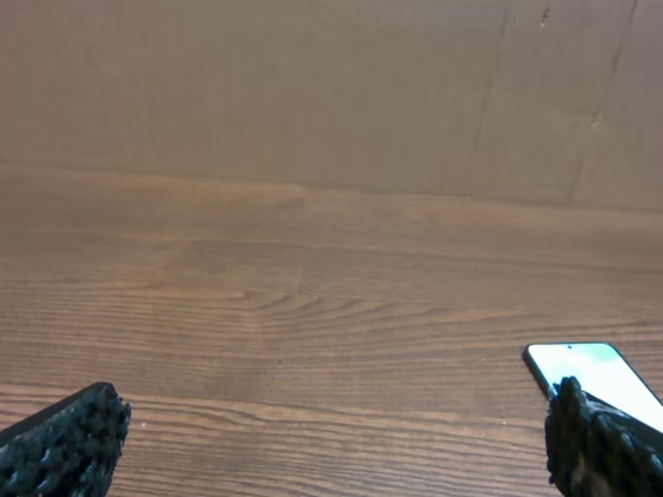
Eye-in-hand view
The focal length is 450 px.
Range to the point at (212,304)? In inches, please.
15.2 inches
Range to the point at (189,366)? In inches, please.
12.7 inches
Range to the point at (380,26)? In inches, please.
20.7 inches
